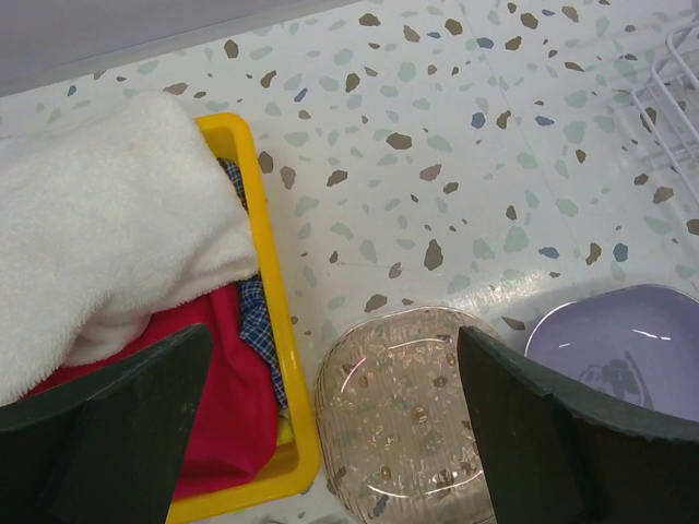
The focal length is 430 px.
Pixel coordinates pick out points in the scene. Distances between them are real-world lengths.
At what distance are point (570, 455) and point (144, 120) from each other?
0.297m

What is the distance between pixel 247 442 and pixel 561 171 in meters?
0.314

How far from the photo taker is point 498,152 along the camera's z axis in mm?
356

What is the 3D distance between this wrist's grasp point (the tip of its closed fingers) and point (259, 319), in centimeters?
13.1

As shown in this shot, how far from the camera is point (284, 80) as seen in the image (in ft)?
1.225

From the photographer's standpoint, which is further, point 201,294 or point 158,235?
point 201,294

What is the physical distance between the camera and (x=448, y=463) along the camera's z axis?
11.56 inches

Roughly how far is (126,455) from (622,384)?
327mm

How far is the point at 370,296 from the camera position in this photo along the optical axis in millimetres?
325

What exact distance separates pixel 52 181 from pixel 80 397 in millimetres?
210

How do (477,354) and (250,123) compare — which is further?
(250,123)

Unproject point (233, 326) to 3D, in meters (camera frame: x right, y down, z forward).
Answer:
(-0.076, 0.038, 0.262)

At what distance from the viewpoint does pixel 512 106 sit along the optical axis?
368 millimetres

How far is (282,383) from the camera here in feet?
0.857

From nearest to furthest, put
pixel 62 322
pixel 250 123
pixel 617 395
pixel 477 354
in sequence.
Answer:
pixel 477 354
pixel 62 322
pixel 617 395
pixel 250 123

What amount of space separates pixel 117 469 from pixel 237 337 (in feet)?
0.567

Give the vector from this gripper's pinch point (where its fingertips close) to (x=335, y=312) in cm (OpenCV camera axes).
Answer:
(-0.7, 1.1, 17.3)

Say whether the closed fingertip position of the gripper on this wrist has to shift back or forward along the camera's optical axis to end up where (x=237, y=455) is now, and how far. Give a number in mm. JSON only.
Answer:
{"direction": "forward", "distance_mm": 86}

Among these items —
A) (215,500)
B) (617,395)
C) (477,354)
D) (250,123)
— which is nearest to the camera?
(477,354)

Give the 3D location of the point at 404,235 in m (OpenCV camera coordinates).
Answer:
(0.038, -0.024, 0.337)

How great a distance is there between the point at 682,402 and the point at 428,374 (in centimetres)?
18.1

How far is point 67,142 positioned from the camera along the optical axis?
260 millimetres

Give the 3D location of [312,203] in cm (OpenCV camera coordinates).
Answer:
(-3.5, -5.0, 34.4)

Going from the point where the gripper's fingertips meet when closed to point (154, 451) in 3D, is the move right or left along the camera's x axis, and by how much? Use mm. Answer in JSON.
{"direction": "left", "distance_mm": 43}

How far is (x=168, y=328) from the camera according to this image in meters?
0.259

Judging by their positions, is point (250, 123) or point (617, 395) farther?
point (250, 123)

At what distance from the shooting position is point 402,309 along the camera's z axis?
321 mm
